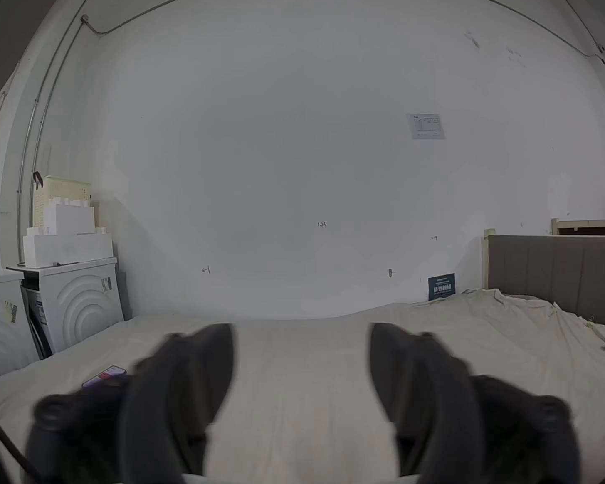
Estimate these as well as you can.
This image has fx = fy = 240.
A string stretched from pixel (183, 66) to pixel (256, 181) would measure 40.6 inches.
The depth of pixel (268, 196) is 46.8 inches.
From the lens, pixel (228, 156) is about 46.7 inches away.
The segment joining pixel (268, 196) and pixel (338, 298) has a length of 25.1 inches.
